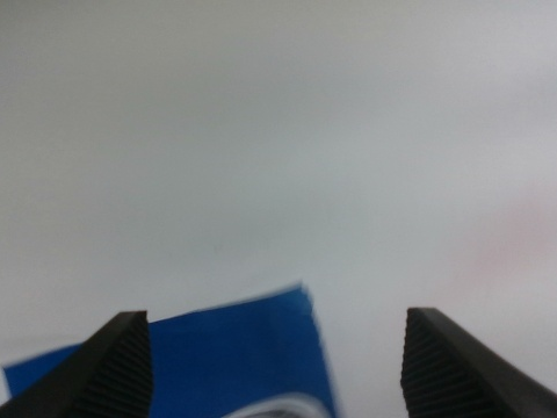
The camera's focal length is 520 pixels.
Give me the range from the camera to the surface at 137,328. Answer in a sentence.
Its depth is about 0.110 meters.
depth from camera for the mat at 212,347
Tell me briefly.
About 0.289 meters.
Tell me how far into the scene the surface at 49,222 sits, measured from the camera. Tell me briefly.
Estimated at 0.326 meters.
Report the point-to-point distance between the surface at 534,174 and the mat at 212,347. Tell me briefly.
Best guess: 0.197 meters.
